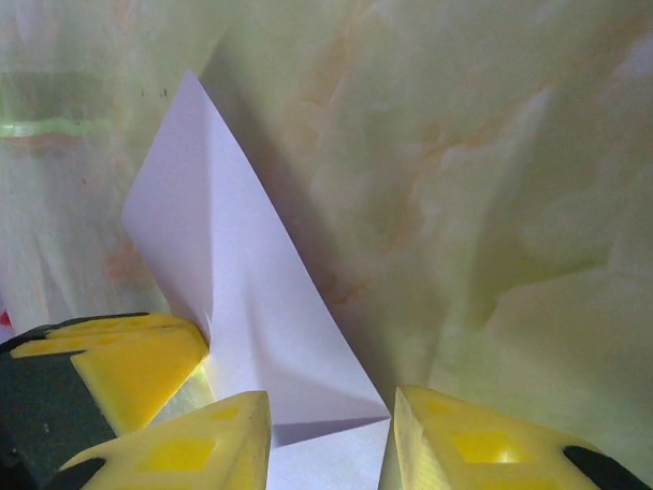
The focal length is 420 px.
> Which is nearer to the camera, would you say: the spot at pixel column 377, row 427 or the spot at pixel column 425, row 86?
The spot at pixel column 425, row 86.
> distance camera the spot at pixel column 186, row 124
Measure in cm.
13.1 centimeters.
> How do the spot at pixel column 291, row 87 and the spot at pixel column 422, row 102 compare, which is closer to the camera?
The spot at pixel column 422, row 102.
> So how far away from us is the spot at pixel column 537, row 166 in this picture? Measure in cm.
6.9 centimeters.
